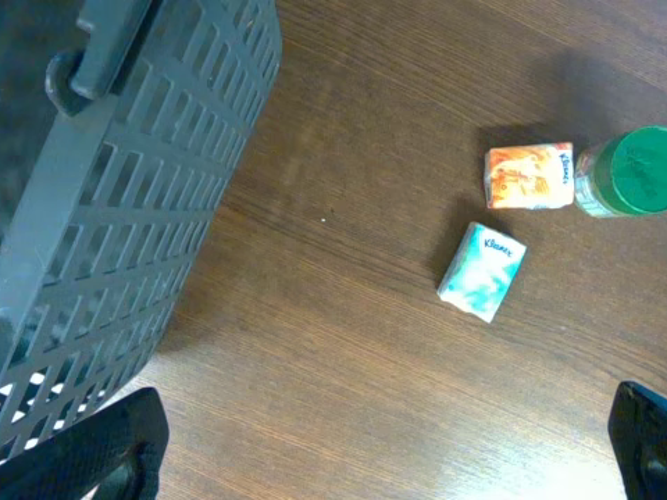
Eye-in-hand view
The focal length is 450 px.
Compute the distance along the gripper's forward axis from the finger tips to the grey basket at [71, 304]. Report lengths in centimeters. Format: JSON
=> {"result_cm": 10.7}
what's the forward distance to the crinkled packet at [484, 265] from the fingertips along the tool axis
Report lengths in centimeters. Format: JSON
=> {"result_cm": 27.4}
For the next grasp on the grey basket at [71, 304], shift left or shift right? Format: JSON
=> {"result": "left"}
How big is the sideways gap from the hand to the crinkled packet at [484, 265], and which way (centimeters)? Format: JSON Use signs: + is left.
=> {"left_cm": -7.9}
